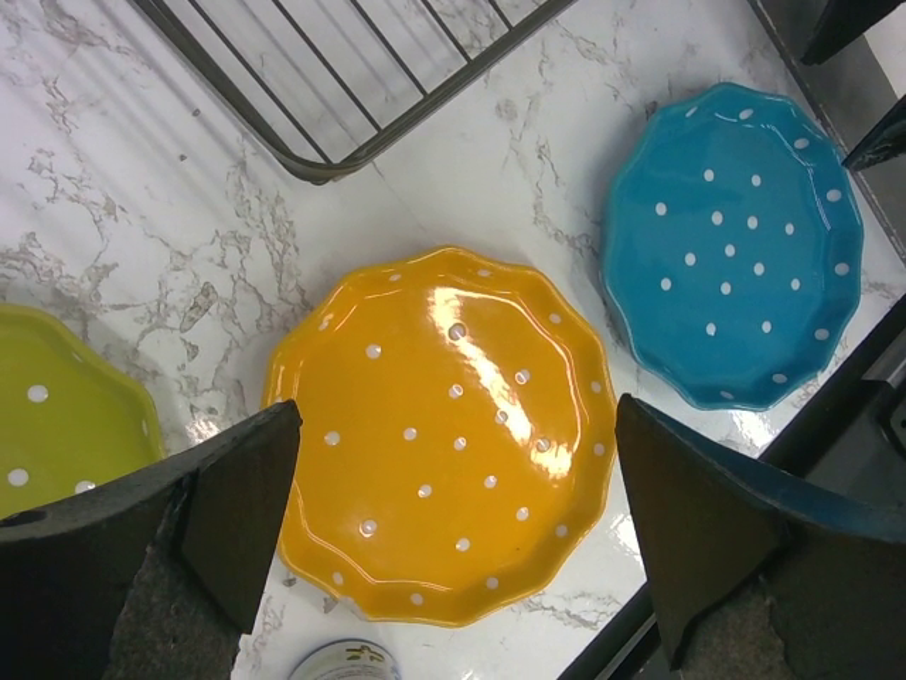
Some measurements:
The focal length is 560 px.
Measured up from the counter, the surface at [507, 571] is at 1.6 centimetres.
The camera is 29.5 centimetres above the counter.
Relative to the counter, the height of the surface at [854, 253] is 2.4 centimetres.
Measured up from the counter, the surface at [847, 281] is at 2.2 centimetres.
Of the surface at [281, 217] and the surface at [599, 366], the surface at [281, 217] is lower.
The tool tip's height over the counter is 15.3 centimetres.
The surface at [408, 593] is 1.6 centimetres above the counter.
